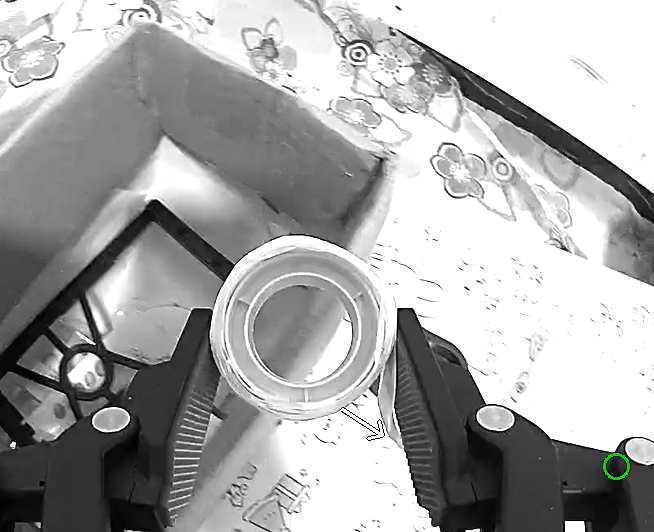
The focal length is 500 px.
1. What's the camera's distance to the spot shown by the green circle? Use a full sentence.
Looking through the camera, the spot shown by the green circle is about 7.0 centimetres away.
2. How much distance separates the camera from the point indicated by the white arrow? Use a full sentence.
The distance between the lens and the point indicated by the white arrow is 29.9 centimetres.
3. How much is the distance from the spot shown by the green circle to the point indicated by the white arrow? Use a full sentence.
As the crow flies, the spot shown by the green circle to the point indicated by the white arrow is 23.9 centimetres.
